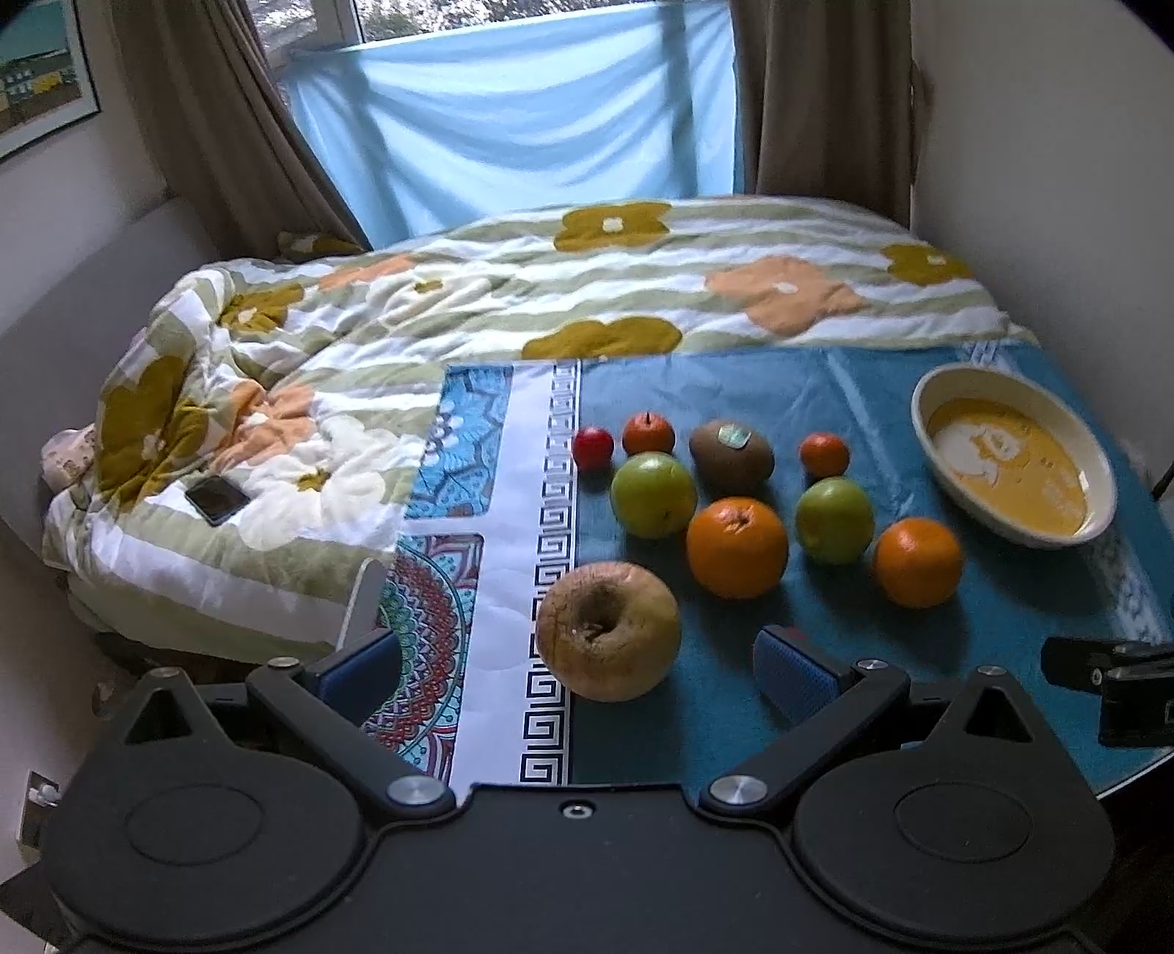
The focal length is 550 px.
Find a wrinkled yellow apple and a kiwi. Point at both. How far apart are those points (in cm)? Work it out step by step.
Wrinkled yellow apple: pixel (607, 632), depth ~ 26.3 cm
Kiwi: pixel (732, 456), depth ~ 35.5 cm
Gap across the image ~ 13.0 cm
Depth gap = 35.5 - 26.3 = 9.2 cm
Straight-line distance = sqrt(gap across the image**2 + depth gap**2) = sqrt(13.0**2 + 9.2**2) = 15.9 cm
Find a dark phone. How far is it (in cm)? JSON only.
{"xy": [217, 500], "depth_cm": 74.4}
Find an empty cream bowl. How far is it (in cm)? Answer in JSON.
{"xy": [1017, 412], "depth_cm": 38.0}
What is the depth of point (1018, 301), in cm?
89.6
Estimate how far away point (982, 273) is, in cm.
100.1
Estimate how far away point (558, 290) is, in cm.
101.6
